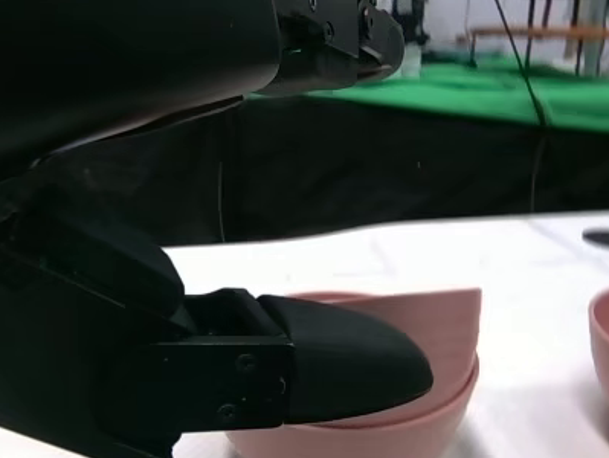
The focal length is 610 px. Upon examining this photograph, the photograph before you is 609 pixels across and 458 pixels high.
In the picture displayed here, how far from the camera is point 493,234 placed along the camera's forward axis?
60.5cm

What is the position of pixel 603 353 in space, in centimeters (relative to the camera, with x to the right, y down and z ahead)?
(13.9, 5.8, 28.2)

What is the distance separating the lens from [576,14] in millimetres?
1314

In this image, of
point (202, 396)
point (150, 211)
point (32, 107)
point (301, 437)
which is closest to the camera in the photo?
point (32, 107)

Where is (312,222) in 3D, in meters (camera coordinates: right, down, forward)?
(0.011, -0.010, 0.921)

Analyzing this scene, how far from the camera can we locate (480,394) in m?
0.335

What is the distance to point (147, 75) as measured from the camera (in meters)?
0.070

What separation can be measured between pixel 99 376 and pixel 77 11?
56 millimetres

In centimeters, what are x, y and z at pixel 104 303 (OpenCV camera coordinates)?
(-3.1, 1.1, 9.2)

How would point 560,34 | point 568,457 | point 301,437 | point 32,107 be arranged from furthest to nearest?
1. point 560,34
2. point 568,457
3. point 301,437
4. point 32,107

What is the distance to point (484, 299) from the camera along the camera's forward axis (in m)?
0.457

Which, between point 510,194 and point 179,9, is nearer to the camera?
point 179,9

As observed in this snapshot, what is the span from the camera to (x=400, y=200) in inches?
37.02

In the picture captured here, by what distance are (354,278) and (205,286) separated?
12.0 cm

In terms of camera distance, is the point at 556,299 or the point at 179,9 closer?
the point at 179,9

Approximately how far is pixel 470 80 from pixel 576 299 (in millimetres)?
667

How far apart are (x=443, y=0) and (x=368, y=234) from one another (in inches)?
64.27

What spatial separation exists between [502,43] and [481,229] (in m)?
0.912

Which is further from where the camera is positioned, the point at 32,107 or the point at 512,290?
the point at 512,290

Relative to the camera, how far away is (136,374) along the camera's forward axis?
97 millimetres

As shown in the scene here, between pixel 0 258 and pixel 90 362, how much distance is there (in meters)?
0.021

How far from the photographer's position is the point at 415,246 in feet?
1.867

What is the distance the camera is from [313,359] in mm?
111
